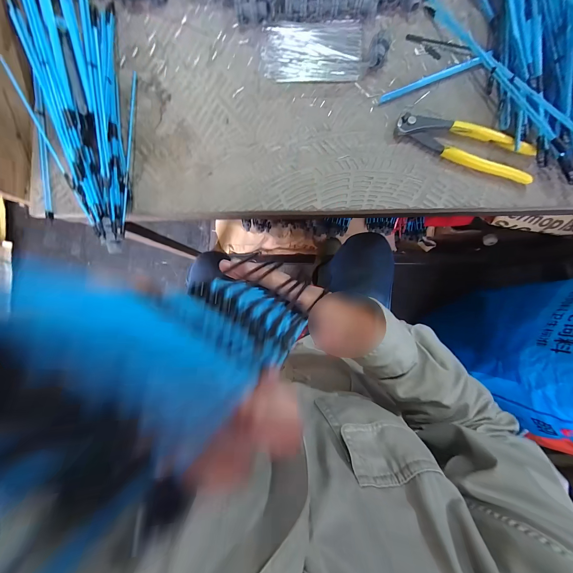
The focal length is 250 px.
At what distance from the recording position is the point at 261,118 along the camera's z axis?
321 mm

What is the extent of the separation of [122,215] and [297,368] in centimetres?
30.8

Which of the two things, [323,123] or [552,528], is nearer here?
[552,528]

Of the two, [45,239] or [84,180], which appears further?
[45,239]

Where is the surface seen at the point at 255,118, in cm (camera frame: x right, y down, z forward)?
(-3.9, -21.2, 32.2)

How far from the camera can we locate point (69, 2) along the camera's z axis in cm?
29.2

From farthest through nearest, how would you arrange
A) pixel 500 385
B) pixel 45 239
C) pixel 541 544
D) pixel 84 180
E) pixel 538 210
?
pixel 45 239, pixel 500 385, pixel 538 210, pixel 84 180, pixel 541 544

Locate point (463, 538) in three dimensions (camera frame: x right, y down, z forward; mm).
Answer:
(107, 152, 154)

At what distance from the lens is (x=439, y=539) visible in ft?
0.49

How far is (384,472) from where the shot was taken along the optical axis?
0.19 meters

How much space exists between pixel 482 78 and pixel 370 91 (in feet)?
0.45

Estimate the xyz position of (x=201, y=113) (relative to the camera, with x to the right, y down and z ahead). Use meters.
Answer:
(-0.108, -0.221, 0.326)

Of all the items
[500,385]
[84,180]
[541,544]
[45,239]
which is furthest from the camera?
[45,239]

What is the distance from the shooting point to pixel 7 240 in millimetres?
1045

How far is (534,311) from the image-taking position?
0.57 meters

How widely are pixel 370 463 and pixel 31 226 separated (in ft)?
4.98

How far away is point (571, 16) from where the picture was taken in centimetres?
27.3

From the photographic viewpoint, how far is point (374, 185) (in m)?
0.31

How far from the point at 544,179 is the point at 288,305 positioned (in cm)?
34.8

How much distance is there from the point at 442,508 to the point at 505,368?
589 millimetres

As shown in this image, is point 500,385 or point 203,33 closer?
point 203,33

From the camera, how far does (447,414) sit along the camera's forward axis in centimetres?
26.4
